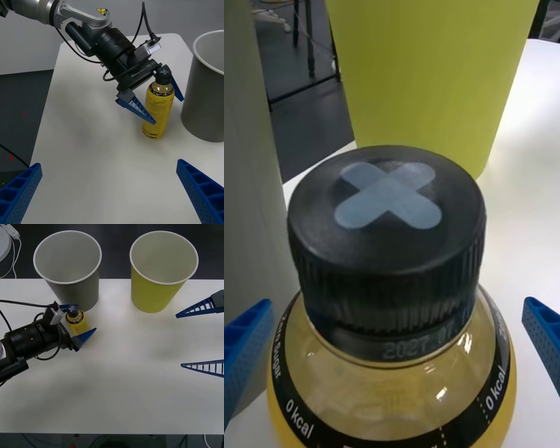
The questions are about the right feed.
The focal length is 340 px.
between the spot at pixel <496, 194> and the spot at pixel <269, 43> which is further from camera the spot at pixel <269, 43>
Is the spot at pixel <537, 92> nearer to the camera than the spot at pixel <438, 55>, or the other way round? the spot at pixel <438, 55>
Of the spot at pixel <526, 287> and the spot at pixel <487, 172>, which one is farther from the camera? the spot at pixel <487, 172>
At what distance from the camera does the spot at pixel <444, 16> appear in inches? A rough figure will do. roughly 9 inches
